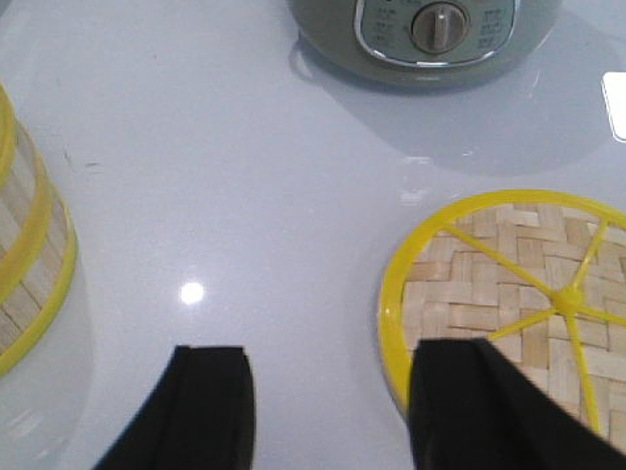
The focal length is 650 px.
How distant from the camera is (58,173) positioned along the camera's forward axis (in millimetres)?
510

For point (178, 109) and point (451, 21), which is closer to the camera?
point (451, 21)

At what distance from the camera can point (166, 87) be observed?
56.6cm

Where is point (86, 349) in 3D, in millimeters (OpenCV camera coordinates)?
(-146, 73, 423)

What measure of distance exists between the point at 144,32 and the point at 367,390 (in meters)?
0.403

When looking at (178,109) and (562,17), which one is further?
(562,17)

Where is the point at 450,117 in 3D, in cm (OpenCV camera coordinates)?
(11.6, -9.9, 54.1)

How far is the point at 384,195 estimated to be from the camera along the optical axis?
49.5cm

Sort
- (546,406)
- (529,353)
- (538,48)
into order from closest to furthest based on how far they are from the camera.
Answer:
1. (546,406)
2. (529,353)
3. (538,48)

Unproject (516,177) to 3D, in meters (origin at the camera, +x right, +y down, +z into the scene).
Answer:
(0.159, -0.045, 0.504)

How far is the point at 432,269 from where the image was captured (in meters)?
0.427

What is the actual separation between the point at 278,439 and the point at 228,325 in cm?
8.2

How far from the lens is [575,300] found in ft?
1.248

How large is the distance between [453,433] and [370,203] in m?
0.404

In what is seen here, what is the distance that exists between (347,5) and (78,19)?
0.938ft

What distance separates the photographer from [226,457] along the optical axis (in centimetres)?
8.3

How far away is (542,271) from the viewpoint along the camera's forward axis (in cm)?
41.1

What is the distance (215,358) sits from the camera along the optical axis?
106 mm

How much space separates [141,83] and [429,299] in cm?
32.5

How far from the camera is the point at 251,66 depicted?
58.2cm

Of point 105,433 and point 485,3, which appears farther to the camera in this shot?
point 485,3

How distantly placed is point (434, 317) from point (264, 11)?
0.372 m

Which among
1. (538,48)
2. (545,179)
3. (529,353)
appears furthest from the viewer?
(538,48)
